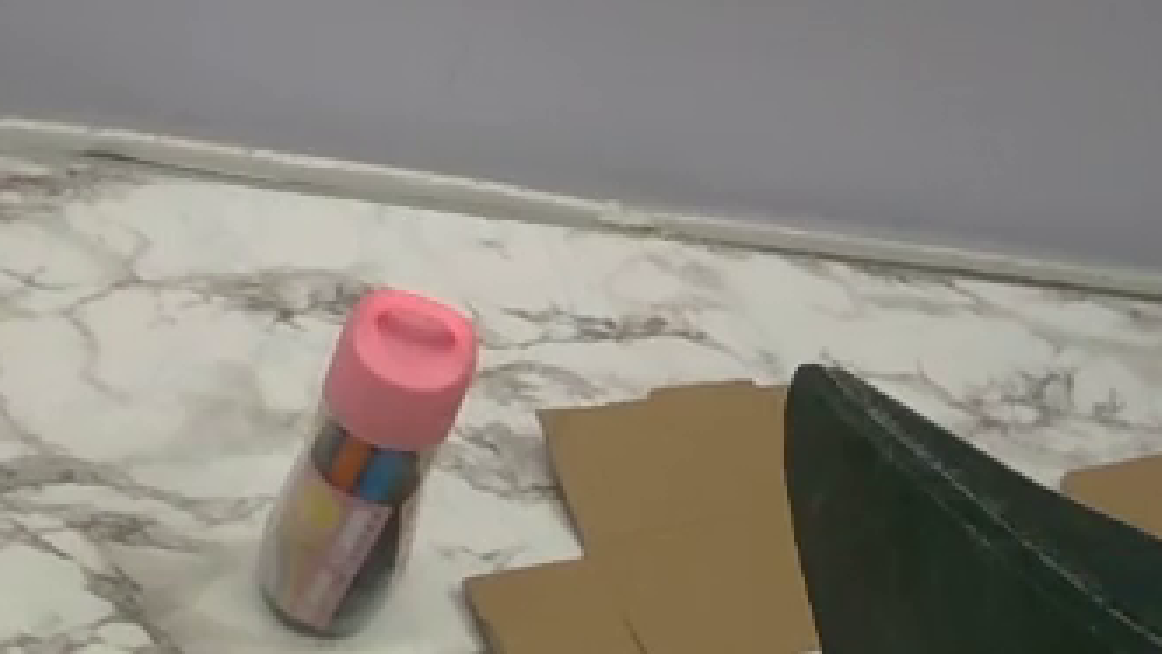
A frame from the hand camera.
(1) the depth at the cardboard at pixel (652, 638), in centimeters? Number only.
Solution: 55
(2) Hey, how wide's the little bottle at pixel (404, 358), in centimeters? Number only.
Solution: 4
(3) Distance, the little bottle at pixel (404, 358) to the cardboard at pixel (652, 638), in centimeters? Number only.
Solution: 18
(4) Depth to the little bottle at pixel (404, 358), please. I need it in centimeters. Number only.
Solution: 46
